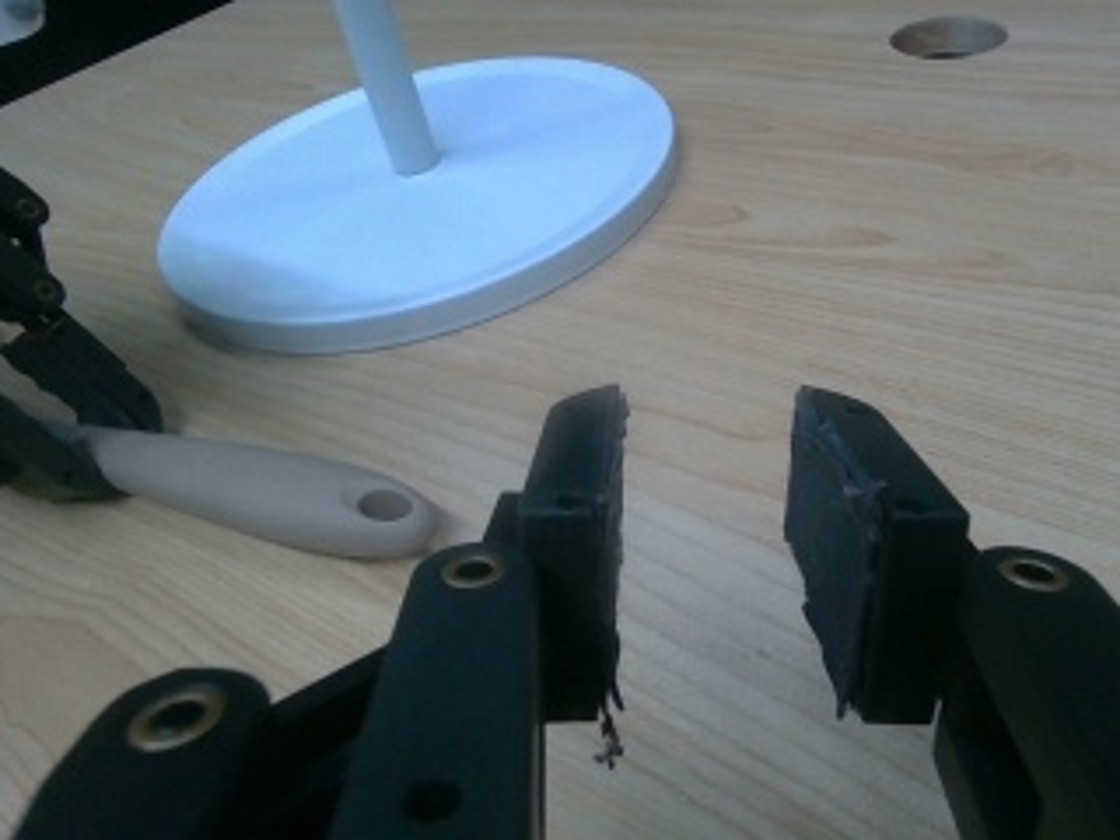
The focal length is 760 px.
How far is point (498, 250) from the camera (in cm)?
25.2
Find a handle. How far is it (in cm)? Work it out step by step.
Position in the image: (320, 505)
Endpoints: (248, 531), (265, 448)
Apparent span = sqrt((265 - 248)**2 + (531 - 448)**2) = 85 px
True span ~ 2.1 cm
Distance = focal length * true span / apparent span = 760 * 2.1 / 85 = 18.8 cm
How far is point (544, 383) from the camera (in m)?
0.218
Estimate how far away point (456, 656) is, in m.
0.062
